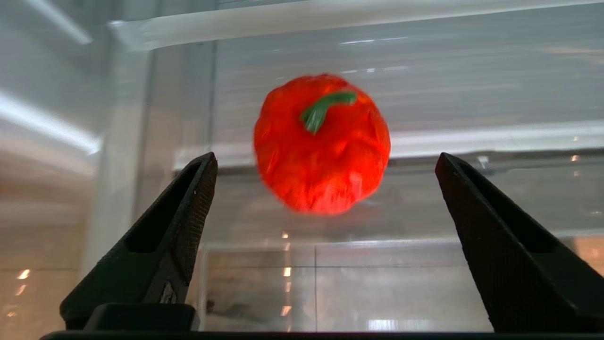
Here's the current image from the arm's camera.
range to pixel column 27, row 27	23 cm
